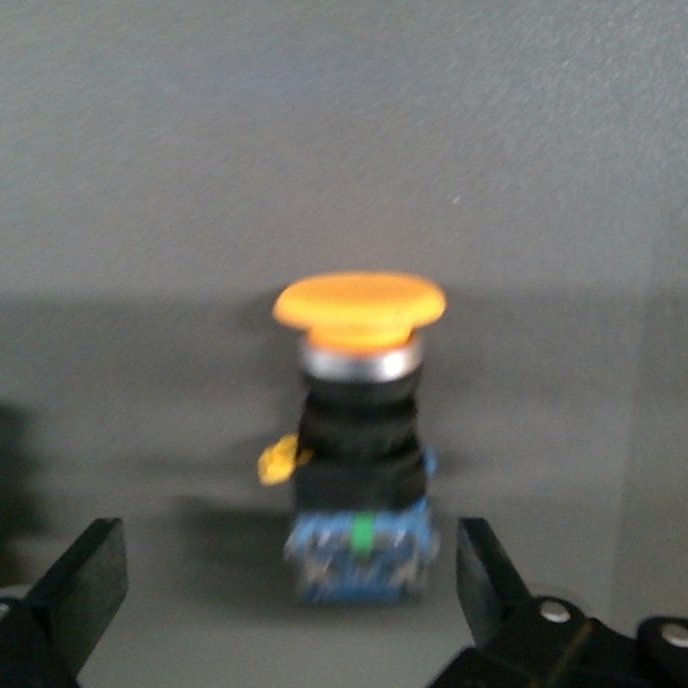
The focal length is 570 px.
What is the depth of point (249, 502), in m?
0.171
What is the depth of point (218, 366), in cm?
16.1
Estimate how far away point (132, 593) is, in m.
0.179
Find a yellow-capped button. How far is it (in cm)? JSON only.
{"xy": [357, 425], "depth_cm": 13.9}
